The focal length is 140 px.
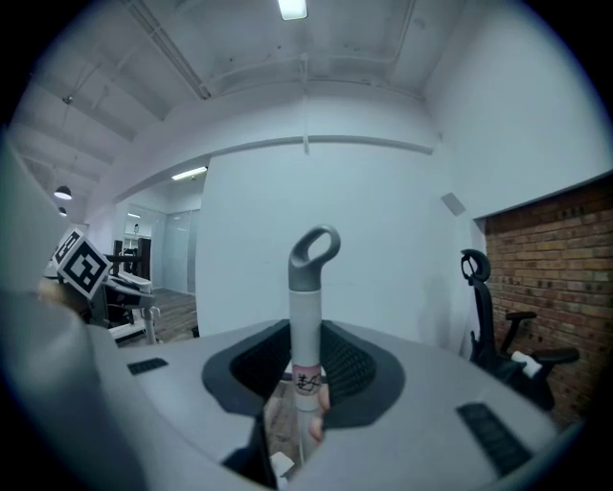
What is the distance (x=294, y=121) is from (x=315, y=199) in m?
0.84

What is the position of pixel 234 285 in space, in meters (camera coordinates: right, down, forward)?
(-0.603, 0.312, 1.094)

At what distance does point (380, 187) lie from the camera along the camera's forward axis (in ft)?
3.44

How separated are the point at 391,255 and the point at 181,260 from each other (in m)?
4.61

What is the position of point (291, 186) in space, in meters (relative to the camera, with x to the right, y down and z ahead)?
(-0.131, -0.490, 1.114)

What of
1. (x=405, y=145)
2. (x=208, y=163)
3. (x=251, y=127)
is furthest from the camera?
(x=208, y=163)

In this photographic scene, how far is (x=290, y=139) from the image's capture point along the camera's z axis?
111.8 centimetres

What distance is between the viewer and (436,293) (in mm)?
935

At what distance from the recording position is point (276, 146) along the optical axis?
1.16m

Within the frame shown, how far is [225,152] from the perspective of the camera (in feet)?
3.96

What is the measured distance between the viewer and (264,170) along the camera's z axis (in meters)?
1.15

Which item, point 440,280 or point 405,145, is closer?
point 440,280

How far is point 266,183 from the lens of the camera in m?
1.14

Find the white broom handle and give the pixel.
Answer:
(304, 330)

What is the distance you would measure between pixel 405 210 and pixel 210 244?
1.67 meters

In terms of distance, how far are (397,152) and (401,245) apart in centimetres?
84.8

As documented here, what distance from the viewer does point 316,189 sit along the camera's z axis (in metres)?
1.09

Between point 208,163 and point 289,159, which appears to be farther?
point 208,163
